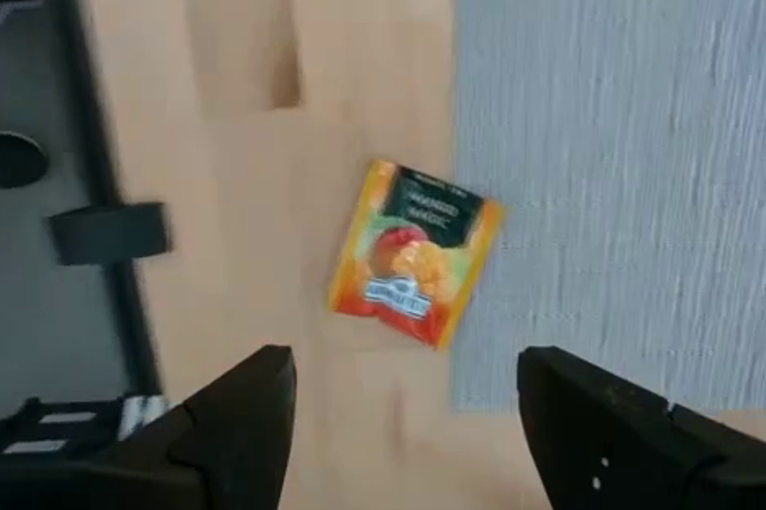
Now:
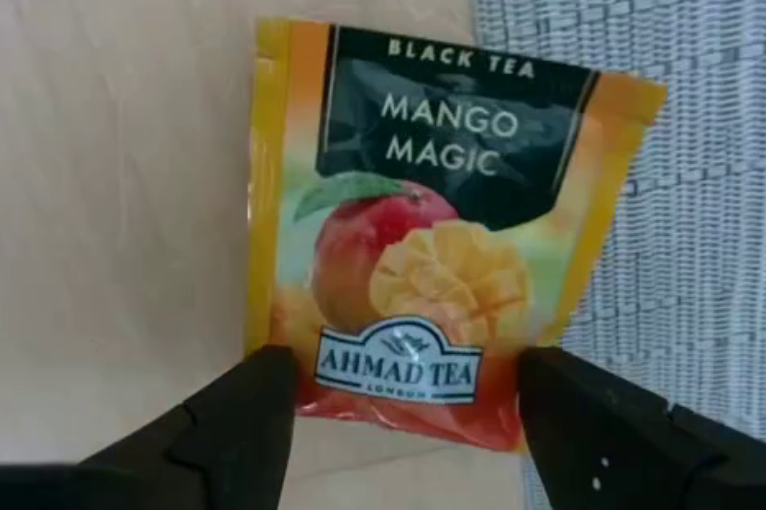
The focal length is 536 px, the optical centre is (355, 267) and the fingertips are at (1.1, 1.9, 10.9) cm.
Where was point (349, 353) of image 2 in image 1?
[379, 286]
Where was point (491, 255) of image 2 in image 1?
[438, 256]
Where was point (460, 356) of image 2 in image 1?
[421, 299]
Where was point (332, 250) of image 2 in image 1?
[380, 245]
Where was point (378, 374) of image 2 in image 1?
[389, 297]
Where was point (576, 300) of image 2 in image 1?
[468, 283]
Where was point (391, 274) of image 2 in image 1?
[401, 258]
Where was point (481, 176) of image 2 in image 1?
[441, 227]
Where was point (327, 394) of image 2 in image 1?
[367, 304]
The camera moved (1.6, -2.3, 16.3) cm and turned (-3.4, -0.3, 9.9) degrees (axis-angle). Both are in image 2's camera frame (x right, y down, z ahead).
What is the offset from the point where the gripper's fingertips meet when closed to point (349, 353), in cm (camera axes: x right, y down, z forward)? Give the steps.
Match in image 1: (379, 286)
Lens distortion: small
Without the rotation = (379, 286) rotated by (3.4, 0.3, -9.9) degrees = (382, 250)
Parallax in y = 250 - 353 = -103 px
Pixels from centre = 250 - 267 = -17 px
Depth = (focal length · move down - pixels from centre · move ahead) / parallax = (536 · (-2.3) - (-17) · 16.3) / (-103) = (-1232.8 - (-277.1)) / (-103) = -955.7 / (-103) = 9.3 cm
Right of the camera = (x - centre x) · depth / focal length = (349 - 355) · 9.3 / 536 = -0.1 cm
Down from the camera = (y - centre y) · depth / focal length = (353 - 267) · 9.3 / 536 = 1.5 cm
Offset = (right, down, depth) - fingertips = (-0.1, 1.5, 9.3) - (1.1, 1.9, 10.9) = (-1.2, -0.4, -1.6) cm
Between the fingers? yes
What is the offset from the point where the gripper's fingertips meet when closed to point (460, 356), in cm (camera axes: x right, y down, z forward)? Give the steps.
Match in image 1: (421, 299)
Lens distortion: small
Without the rotation = (421, 299) rotated by (3.4, 0.3, -9.9) degrees = (426, 255)
Parallax in y = 255 - 356 = -101 px
Pixels from centre = 255 - 267 = -12 px
Depth = (focal length · move down - pixels from centre · move ahead) / parallax = (536 · (-2.3) - (-12) · 16.3) / (-101) = (-1232.8 - (-195.6)) / (-101) = -1037.2 / (-101) = 10.3 cm
Right of the camera = (x - centre x) · depth / focal length = (460 - 355) · 10.3 / 536 = 2.0 cm
Down from the camera = (y - centre y) · depth / focal length = (356 - 267) · 10.3 / 536 = 1.7 cm
Offset = (right, down, depth) - fingertips = (2.0, 1.7, 10.3) - (1.1, 1.9, 10.9) = (0.9, -0.2, -0.6) cm
Between the fingers? yes
